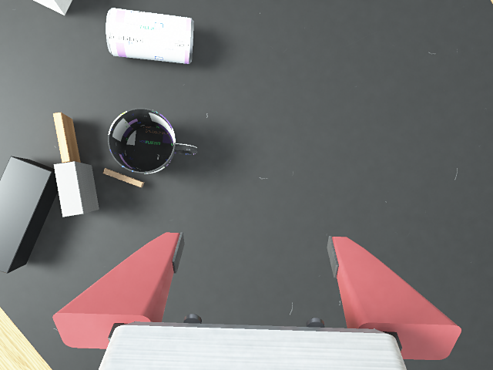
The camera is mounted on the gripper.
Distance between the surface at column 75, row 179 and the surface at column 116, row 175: 0.079 metres
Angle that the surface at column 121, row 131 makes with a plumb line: 3°
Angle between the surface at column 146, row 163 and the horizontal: 0°
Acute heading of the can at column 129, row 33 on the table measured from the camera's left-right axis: 3°
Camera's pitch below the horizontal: 80°
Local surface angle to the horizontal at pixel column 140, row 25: 2°
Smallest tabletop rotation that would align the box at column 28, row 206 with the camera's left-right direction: 68°
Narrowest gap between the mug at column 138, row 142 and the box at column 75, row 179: 0.049 metres
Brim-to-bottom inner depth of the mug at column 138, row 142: 0.100 metres
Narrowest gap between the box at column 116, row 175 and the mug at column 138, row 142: 0.015 metres
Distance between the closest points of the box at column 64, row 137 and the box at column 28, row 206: 0.017 metres
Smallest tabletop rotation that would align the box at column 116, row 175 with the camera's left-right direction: 21°
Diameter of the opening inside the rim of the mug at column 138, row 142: 0.082 metres
